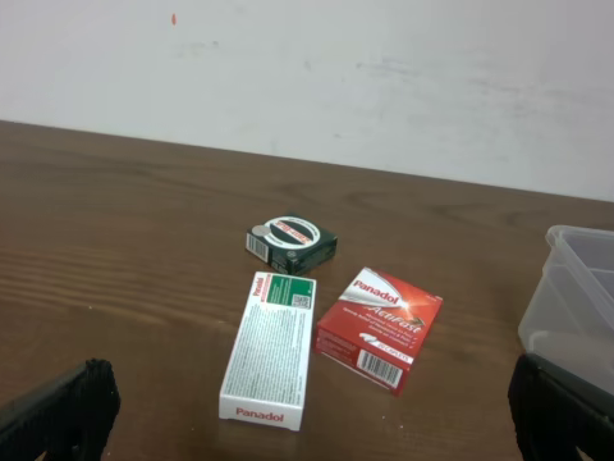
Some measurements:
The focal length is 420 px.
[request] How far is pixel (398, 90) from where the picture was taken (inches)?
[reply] 21.6
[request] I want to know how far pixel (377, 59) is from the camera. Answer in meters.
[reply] 0.529
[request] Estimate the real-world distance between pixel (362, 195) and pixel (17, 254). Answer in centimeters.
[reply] 37.6
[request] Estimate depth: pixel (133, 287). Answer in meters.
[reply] 0.343
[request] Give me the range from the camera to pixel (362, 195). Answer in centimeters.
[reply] 53.6
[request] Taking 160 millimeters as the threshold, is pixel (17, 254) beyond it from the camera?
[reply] yep
